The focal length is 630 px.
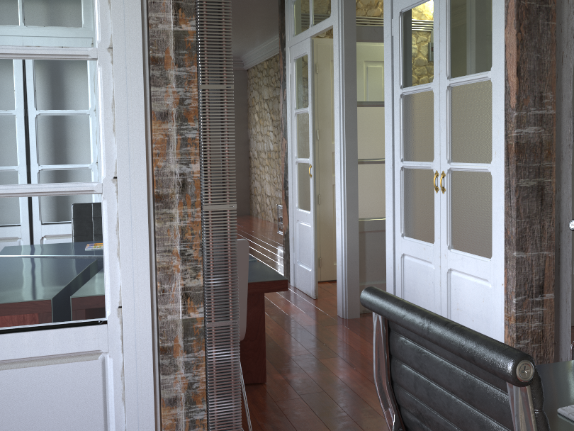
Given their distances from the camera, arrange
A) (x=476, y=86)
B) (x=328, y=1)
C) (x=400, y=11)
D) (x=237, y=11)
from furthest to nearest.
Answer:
(x=237, y=11) → (x=328, y=1) → (x=400, y=11) → (x=476, y=86)

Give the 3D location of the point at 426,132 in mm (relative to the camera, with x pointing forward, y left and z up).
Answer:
(3487, -775, 462)

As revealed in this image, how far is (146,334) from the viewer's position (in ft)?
6.86

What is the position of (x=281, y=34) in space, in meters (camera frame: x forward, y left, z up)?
(5.85, 0.05, 1.71)

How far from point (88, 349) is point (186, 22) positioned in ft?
3.66

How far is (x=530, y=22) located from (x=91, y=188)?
1.68m

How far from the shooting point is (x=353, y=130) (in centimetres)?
459

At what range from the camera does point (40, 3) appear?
1913mm

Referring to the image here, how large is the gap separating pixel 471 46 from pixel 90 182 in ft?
6.51

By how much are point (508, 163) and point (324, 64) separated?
143 inches

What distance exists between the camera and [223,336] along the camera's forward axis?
2.14m

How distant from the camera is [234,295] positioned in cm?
214

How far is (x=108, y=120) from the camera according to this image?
1996mm

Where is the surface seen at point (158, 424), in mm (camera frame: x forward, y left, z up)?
(2148, 437, -706)

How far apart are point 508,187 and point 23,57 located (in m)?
1.77

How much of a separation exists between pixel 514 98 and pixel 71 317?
1.75 metres

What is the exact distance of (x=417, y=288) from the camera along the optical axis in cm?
369

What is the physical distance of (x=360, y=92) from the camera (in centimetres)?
470

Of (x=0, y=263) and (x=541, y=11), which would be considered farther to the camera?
(x=541, y=11)

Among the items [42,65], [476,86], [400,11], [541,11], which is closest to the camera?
[42,65]

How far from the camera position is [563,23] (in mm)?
2408

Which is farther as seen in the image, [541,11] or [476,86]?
[476,86]

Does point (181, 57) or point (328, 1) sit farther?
point (328, 1)
